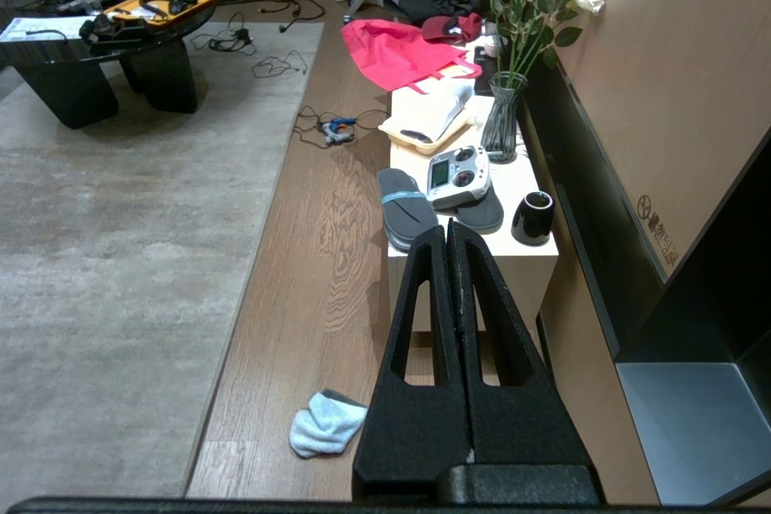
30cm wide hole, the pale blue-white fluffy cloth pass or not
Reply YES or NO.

YES

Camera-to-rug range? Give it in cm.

168cm or so.

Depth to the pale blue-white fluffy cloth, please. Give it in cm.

Around 111cm.

